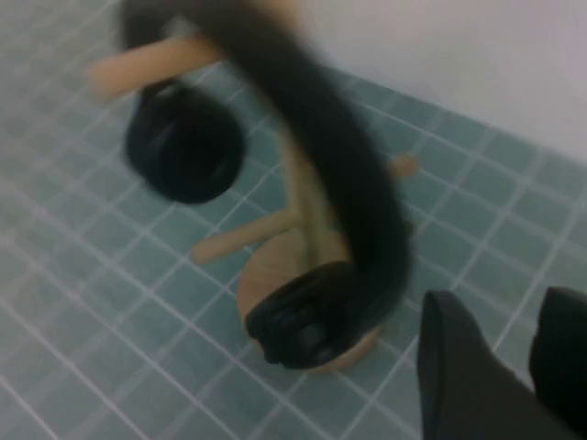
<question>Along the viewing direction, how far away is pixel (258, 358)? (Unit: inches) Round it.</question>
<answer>Roughly 16in.</answer>
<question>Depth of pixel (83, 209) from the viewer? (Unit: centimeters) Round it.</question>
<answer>Roughly 51cm.</answer>
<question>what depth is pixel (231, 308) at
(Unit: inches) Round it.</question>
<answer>Roughly 17in.</answer>
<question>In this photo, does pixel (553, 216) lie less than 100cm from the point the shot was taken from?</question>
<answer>Yes.</answer>
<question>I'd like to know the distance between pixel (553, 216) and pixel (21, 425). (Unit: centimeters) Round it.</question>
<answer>Roughly 46cm.</answer>
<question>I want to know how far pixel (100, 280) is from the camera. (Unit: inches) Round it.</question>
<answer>Roughly 18in.</answer>
